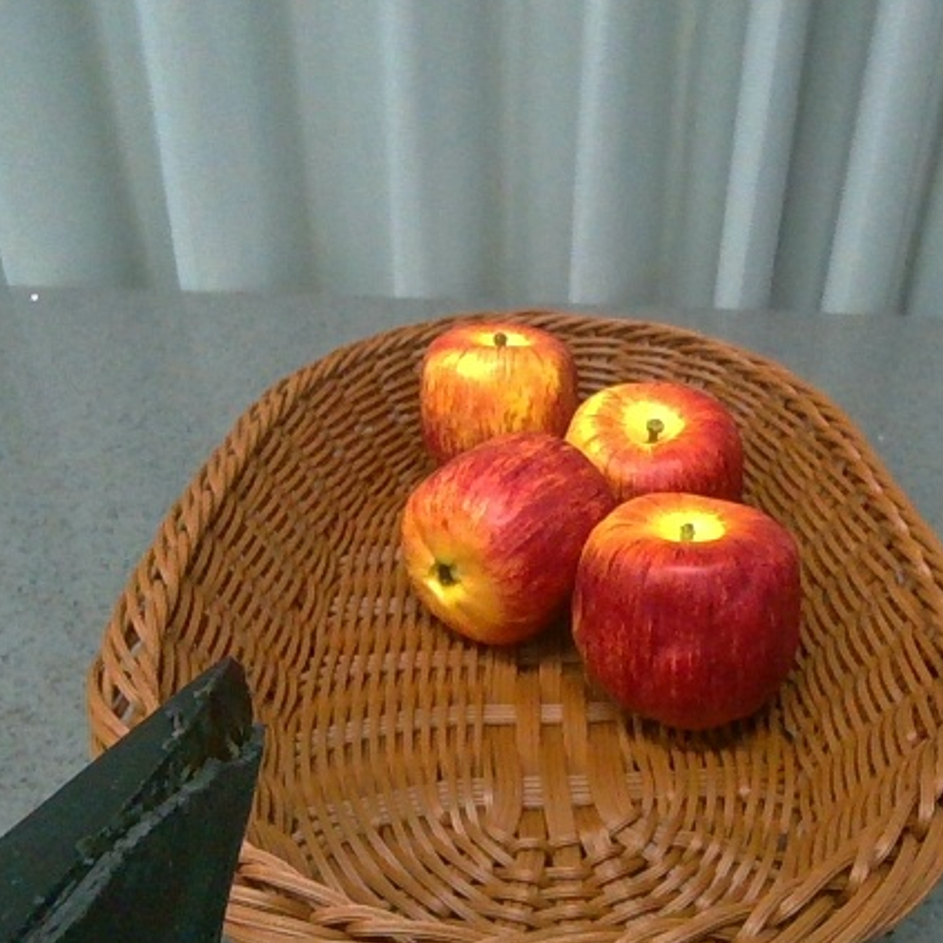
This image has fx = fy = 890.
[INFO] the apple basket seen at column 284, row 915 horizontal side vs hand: left
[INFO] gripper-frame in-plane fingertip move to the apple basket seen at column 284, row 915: 54 millimetres to the left, then 83 millimetres down
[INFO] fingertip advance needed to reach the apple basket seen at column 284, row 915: 25 millimetres
